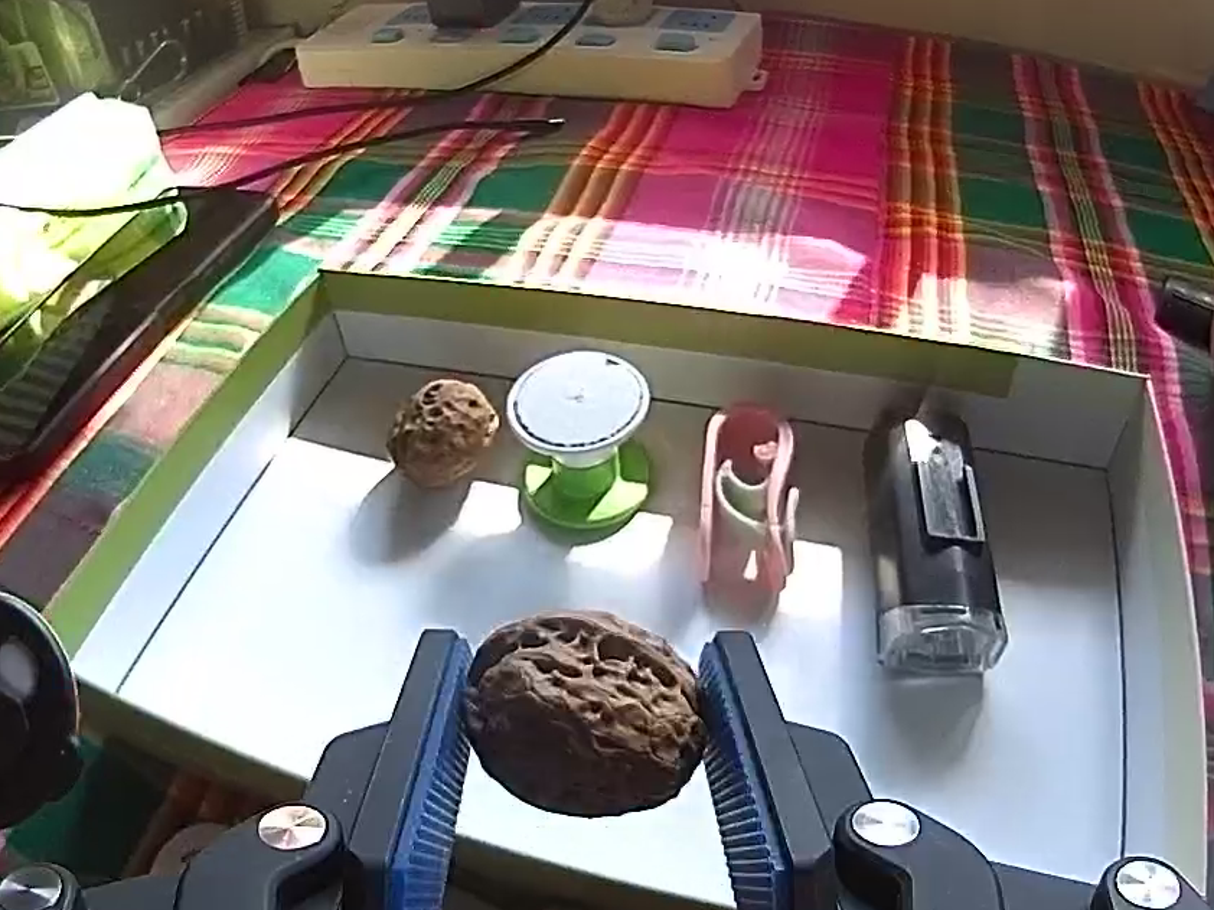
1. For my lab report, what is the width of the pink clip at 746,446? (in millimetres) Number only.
23
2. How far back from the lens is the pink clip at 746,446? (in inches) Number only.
8.6
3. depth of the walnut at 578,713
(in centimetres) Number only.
9.9
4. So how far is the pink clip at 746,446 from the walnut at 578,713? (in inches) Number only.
5.1
